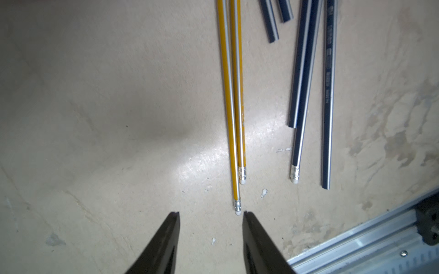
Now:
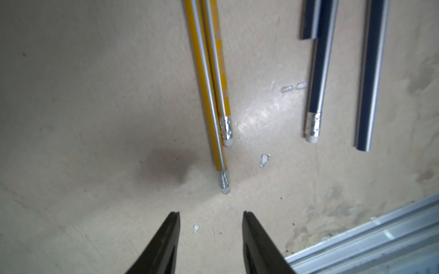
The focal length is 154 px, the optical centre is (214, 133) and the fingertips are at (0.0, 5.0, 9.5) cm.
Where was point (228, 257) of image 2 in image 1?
[234, 264]
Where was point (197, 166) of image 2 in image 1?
[220, 195]
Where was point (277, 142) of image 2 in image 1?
[273, 182]
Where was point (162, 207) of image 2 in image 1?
[192, 224]
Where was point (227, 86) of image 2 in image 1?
[245, 150]
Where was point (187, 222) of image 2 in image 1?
[208, 235]
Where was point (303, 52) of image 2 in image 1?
[289, 132]
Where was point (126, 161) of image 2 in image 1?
[174, 191]
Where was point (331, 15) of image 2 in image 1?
[304, 113]
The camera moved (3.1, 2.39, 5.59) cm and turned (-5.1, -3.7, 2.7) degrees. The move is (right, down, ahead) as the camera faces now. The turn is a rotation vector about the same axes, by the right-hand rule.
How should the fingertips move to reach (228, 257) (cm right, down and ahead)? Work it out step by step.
Match in image 1: (234, 264)
Lens distortion: small
With the camera's turn undone = (234, 264) rotated by (5.1, 3.7, -2.7) degrees = (248, 242)
Disparity in x = 248 − 228 = 20 px
Pixels from centre = 248 − 214 = 34 px
Depth = (focal length × move right − pixels from centre × move ahead) ÷ disparity = (154 × 3.1 − 34 × 5.59) ÷ 20 = (477.4 − 190.06) ÷ 20 = 287.34 ÷ 20 = 14.4 cm
Right of the camera ≈ 1.3 cm
Down from the camera ≈ 10.9 cm
Offset = (right, down, depth) − fingertips = (1.3, 10.9, 14.4) − (0.0, 5.0, 9.5) = (1.3, 5.9, 4.9) cm
If I closed now, would that point be between the fingertips? no
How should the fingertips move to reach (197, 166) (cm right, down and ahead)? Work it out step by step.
Match in image 1: (220, 195)
Lens distortion: small
With the camera's turn undone = (220, 195) rotated by (5.1, 3.7, -2.7) degrees = (232, 179)
Disparity in x = 232 − 197 = 35 px
Pixels from centre = 232 − 214 = 18 px
Depth = (focal length × move right − pixels from centre × move ahead) ÷ disparity = (154 × 3.1 − 18 × 5.59) ÷ 35 = (477.4 − 100.62) ÷ 35 = 376.78 ÷ 35 = 10.8 cm
Right of the camera ≈ -1.2 cm
Down from the camera ≈ 2.1 cm
Offset = (right, down, depth) − fingertips = (-1.2, 2.1, 10.8) − (0.0, 5.0, 9.5) = (-1.2, -2.9, 1.3) cm
If I closed now, would that point be between the fingertips? no
